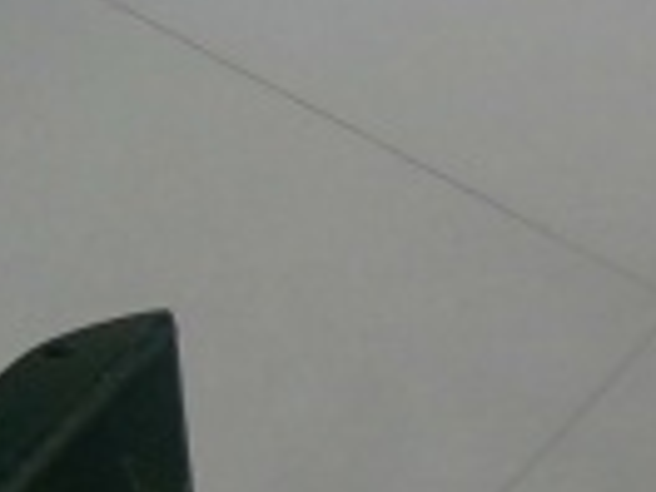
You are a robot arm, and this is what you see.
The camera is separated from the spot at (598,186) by 200 mm.
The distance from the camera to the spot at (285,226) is 210 mm.
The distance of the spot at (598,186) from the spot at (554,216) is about 11 mm.
